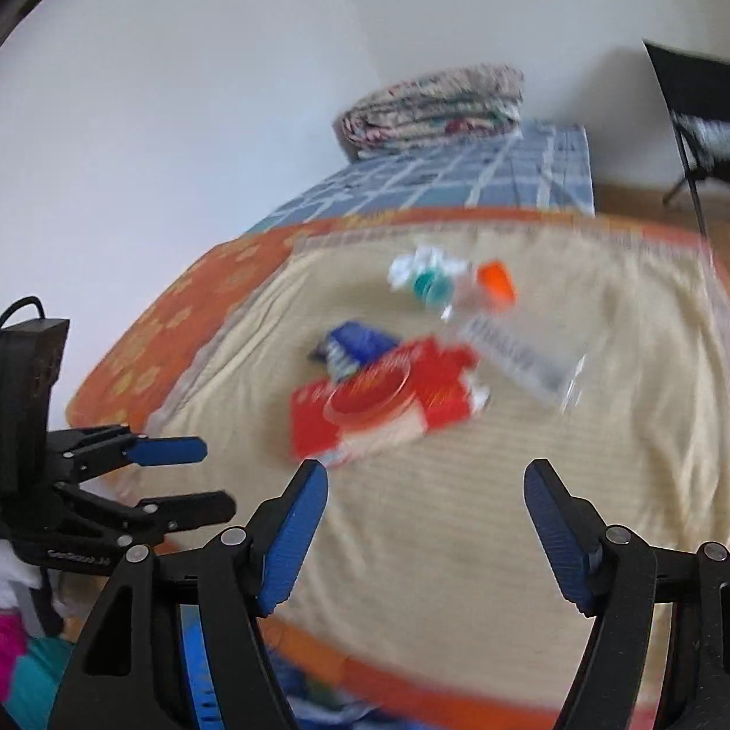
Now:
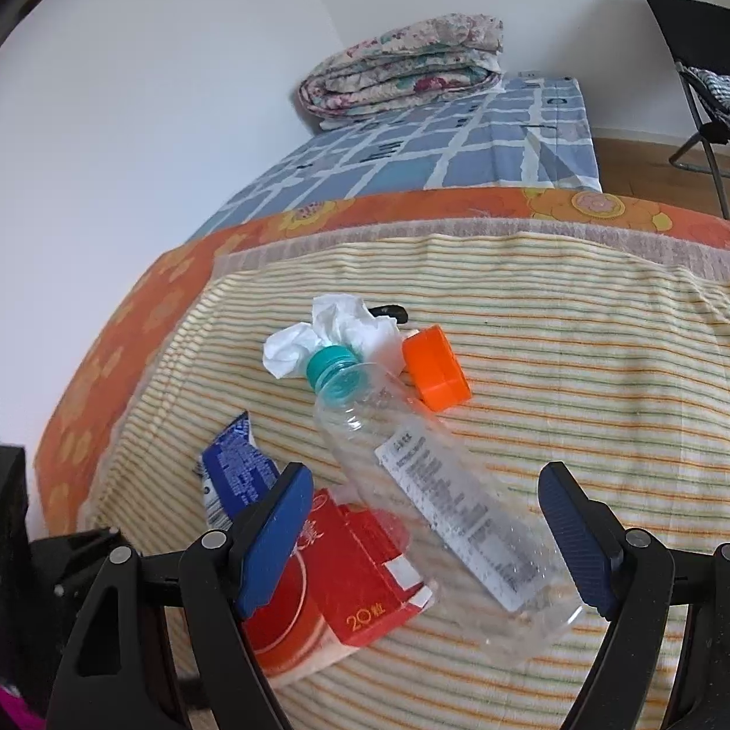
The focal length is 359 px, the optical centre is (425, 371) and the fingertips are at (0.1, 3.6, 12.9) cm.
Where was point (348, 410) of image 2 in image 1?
[437, 310]
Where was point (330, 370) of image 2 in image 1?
[431, 283]
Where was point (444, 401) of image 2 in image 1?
[502, 299]
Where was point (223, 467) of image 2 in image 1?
[347, 337]
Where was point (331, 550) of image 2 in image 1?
[429, 366]
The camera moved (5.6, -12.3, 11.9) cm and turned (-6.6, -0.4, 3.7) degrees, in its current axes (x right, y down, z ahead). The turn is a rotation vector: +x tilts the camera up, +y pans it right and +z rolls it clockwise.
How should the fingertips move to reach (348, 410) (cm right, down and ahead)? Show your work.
In image 1: (437, 310)
Lens distortion: small
With the camera's turn undone = (437, 310) rotated by (6.6, 0.4, -3.7) degrees = (434, 266)
Disparity in y = 266 - 410 = -144 px
Pixels from centre = 266 - 371 = -105 px
Depth = (focal length * move down - pixels from centre * move ahead) / disparity = (359 * (-12.3) - (-105) * 11.9) / (-144) = (-4415.7 - (-1249.5)) / (-144) = -3166.2 / (-144) = 22.0 cm
Right of the camera = (x - centre x) * depth / focal length = (348 - 425) * 22.0 / 359 = -4.7 cm
Down from the camera = (y - centre y) * depth / focal length = (410 - 371) * 22.0 / 359 = 2.4 cm
Offset = (right, down, depth) - fingertips = (-4.7, 2.4, 22.0) - (0.1, 3.6, 12.9) = (-4.8, -1.2, 9.1) cm
If I closed now, would that point be between the fingertips? no
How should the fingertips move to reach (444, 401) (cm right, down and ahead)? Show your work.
In image 1: (502, 299)
Lens distortion: small
With the camera's turn undone = (502, 299) rotated by (6.6, 0.4, -3.7) degrees = (501, 250)
Disparity in y = 250 - 401 = -151 px
Pixels from centre = 250 - 371 = -121 px
Depth = (focal length * move down - pixels from centre * move ahead) / disparity = (359 * (-12.3) - (-121) * 11.9) / (-151) = (-4415.7 - (-1439.9)) / (-151) = -2975.8 / (-151) = 19.7 cm
Right of the camera = (x - centre x) * depth / focal length = (444 - 425) * 19.7 / 359 = 1.0 cm
Down from the camera = (y - centre y) * depth / focal length = (401 - 371) * 19.7 / 359 = 1.6 cm
Offset = (right, down, depth) - fingertips = (1.0, 1.6, 19.7) - (0.1, 3.6, 12.9) = (0.9, -2.0, 6.8) cm
If I closed now, would that point be between the fingertips? no
